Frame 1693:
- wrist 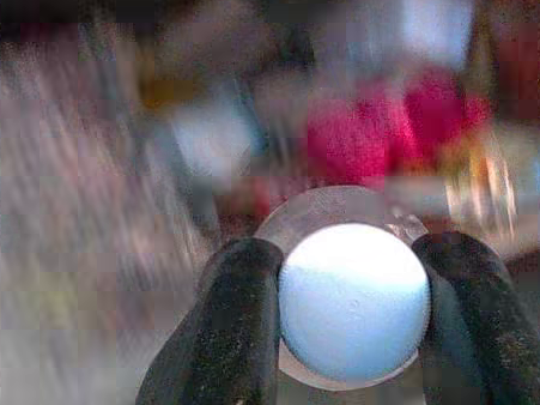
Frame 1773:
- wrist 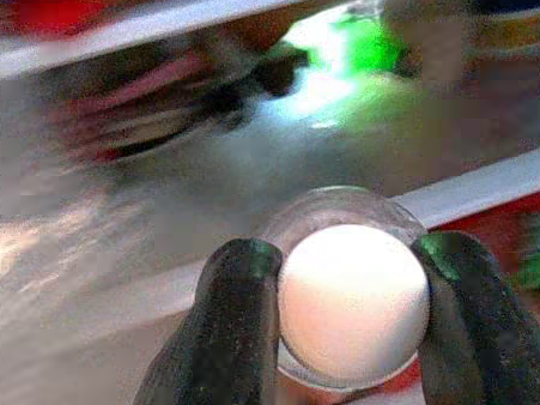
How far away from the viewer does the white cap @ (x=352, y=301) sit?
Approximately 8.5 centimetres.

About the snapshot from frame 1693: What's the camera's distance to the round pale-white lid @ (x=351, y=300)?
The round pale-white lid @ (x=351, y=300) sits about 8.4 centimetres away.

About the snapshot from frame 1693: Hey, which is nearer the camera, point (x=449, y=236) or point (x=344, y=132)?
Closer: point (x=449, y=236)

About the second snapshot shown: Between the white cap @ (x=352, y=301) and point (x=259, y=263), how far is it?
Just about 1.8 centimetres.

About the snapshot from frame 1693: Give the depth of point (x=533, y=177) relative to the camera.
I'd estimate 24.9 centimetres.

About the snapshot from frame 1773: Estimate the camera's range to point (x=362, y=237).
I'd estimate 8.8 centimetres.

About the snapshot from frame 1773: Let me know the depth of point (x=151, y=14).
Roughly 19.7 centimetres.

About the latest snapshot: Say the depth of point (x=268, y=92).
It's roughly 53.3 centimetres from the lens.

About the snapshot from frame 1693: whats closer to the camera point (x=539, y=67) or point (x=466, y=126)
Point (x=466, y=126) is closer.

